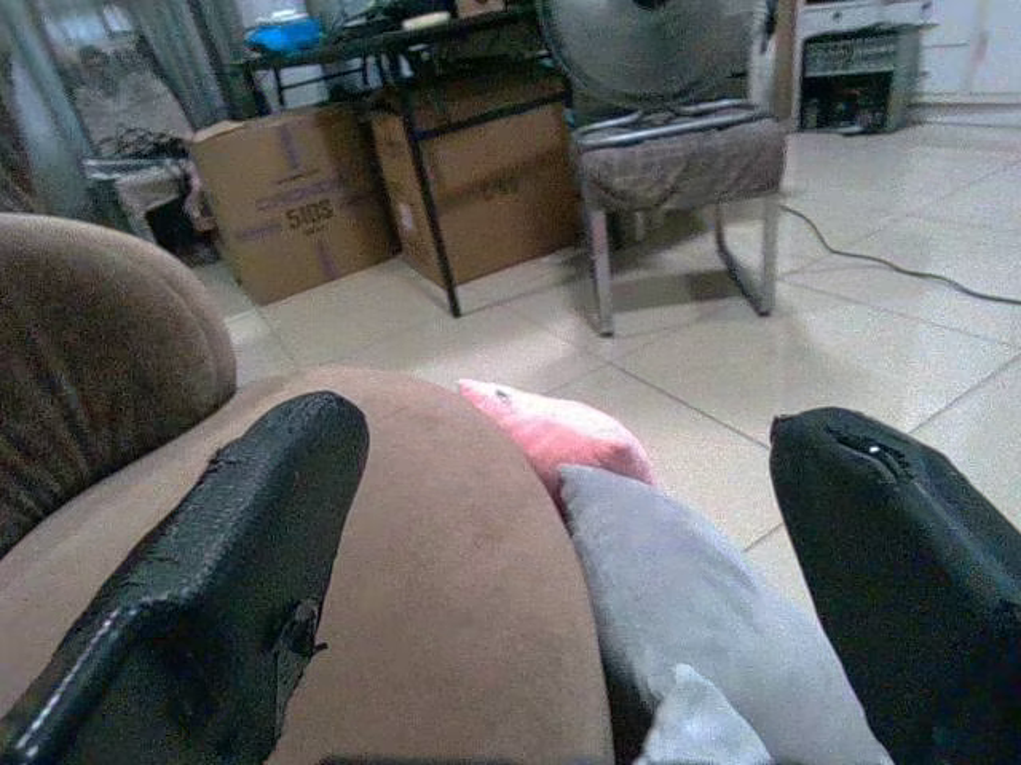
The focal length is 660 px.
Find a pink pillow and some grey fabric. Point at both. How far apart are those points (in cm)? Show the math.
Pink pillow: at (559, 431), depth ≈ 68.5 cm
Grey fabric: at (689, 171), depth ≈ 129.0 cm
Difference in the image plane ≈ 55.7 cm
Depth difference = 129.0 − 68.5 = 60.5 cm
Total distance = √(difference in the image plane² + depth difference²) = √(55.7² + 60.5²) = 82.2 cm
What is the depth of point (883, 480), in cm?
7.5
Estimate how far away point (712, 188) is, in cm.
130.3
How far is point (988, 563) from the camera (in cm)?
6.5
